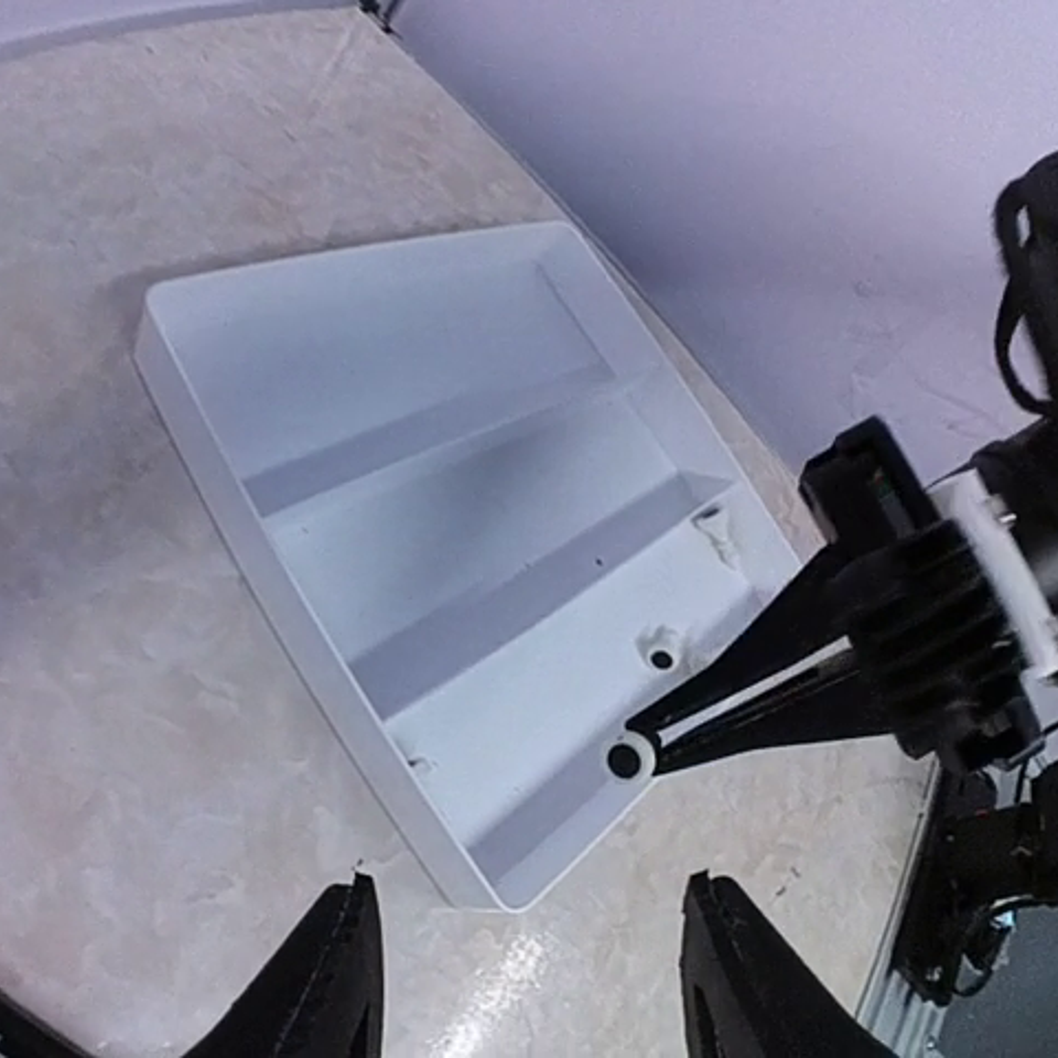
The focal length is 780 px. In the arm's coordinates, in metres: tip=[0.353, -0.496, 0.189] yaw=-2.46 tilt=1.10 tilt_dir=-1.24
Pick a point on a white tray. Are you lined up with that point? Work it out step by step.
White tray: at (452, 508)
Spot straight below the gripper: (233, 924)
Gap right in the image ≈ 0.076 m
Gap up in the image ≈ 0.181 m
Image right, in the arm's axes = (cos(yaw), sin(yaw)) = (cos(-2.46), sin(-2.46)) = (-0.777, -0.630)
Image up, in the arm's axes = (-sin(yaw), cos(yaw)) = (0.630, -0.777)
Move = gap right × image right + gap up × image up = 0.076 × (-0.777, -0.630) + 0.181 × (0.630, -0.777) = (0.055, -0.189) m
Target = tip + move = (0.353, -0.496) + (0.055, -0.189) = (0.408, -0.685) m
Length of the move = √(0.055² + (-0.189)²) = 0.197 m
Lined up (within 0.02 m)? 0.197 ≥ 0.02, so no
